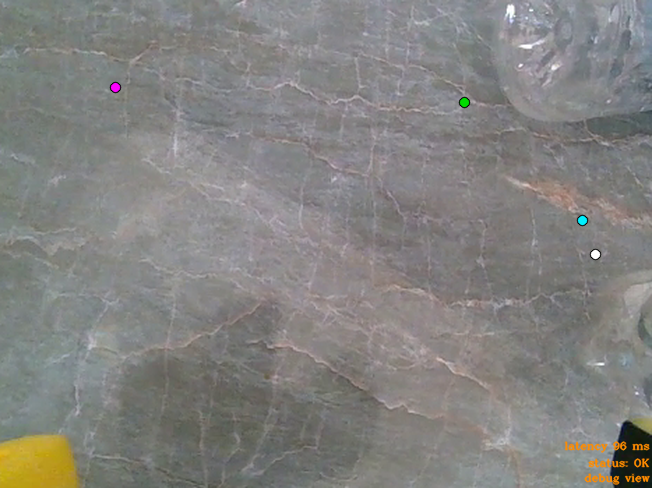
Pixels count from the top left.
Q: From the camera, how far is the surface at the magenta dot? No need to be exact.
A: approximately 202 millimeters
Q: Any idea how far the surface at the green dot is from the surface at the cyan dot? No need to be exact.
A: approximately 69 millimeters
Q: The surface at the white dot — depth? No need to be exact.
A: approximately 223 millimeters
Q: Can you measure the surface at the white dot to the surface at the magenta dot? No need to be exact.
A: approximately 199 millimeters
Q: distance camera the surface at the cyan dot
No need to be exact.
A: approximately 224 millimeters
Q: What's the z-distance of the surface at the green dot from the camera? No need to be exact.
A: approximately 224 millimeters
